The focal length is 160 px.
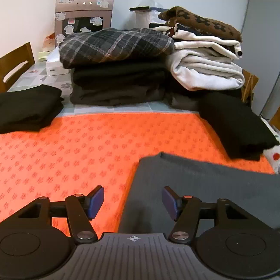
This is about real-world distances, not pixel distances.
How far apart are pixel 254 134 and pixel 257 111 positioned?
3.090 ft

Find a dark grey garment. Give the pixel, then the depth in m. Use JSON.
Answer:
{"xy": [211, 185], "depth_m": 0.240}

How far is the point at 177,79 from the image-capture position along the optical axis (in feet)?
1.27

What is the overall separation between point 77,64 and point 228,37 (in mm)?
407

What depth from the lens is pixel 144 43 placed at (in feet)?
1.00

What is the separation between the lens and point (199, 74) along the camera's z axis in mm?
379

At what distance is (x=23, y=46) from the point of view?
0.58 m

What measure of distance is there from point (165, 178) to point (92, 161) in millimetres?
125

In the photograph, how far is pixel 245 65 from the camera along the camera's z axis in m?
0.99

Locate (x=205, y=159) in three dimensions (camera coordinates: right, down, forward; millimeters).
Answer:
(136, 39, 312)

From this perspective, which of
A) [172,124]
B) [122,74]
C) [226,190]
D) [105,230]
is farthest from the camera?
[172,124]

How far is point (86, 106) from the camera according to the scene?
1.266ft

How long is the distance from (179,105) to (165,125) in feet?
0.32

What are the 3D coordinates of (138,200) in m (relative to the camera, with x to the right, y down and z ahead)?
(-0.002, 0.079, 0.203)

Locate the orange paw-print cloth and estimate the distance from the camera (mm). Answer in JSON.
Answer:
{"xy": [49, 154], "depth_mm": 259}

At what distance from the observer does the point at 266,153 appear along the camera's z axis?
15.56 inches

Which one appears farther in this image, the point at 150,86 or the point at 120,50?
the point at 150,86

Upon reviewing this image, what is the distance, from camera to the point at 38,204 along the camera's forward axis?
0.250 feet

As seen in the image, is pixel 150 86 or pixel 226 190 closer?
pixel 226 190
